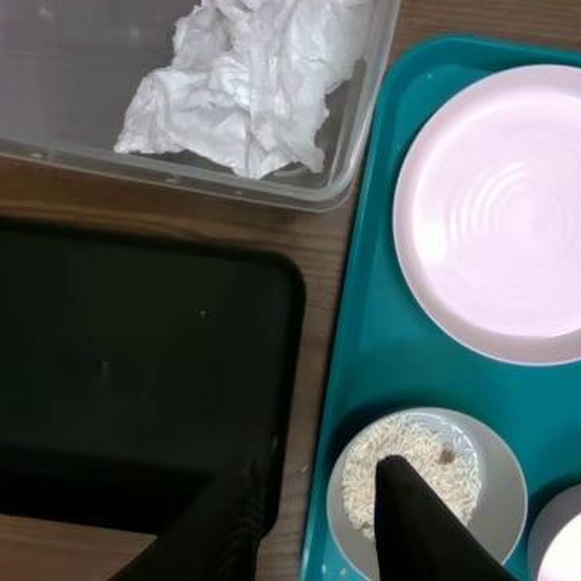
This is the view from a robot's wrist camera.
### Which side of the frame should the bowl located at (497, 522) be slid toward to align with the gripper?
Left

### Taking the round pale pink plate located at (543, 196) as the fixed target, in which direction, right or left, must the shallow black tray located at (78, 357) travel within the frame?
Right

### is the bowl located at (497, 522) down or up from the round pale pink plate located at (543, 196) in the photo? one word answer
Down

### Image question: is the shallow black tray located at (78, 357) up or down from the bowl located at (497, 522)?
Up

